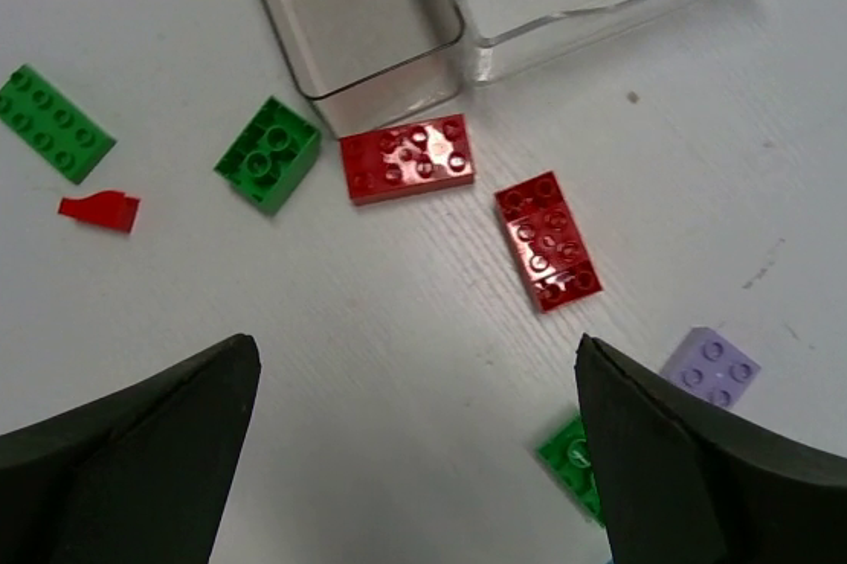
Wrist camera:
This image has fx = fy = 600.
Tracing a straight line with your finger from the purple brick located at (x=707, y=366) toward the green lego located at (x=276, y=150), do you move left or right?
Left.

In the camera image, if the gripper moves a little to the left, is it moving away from or toward the green lego located at (x=276, y=150)?
Toward.

If the camera were pointing due north, would the green brick located at (x=29, y=104) be east or west of the purple brick located at (x=707, y=366)?
West.

Would cropping away the left half of the photo leave the green brick located at (x=29, y=104) in it?
No.

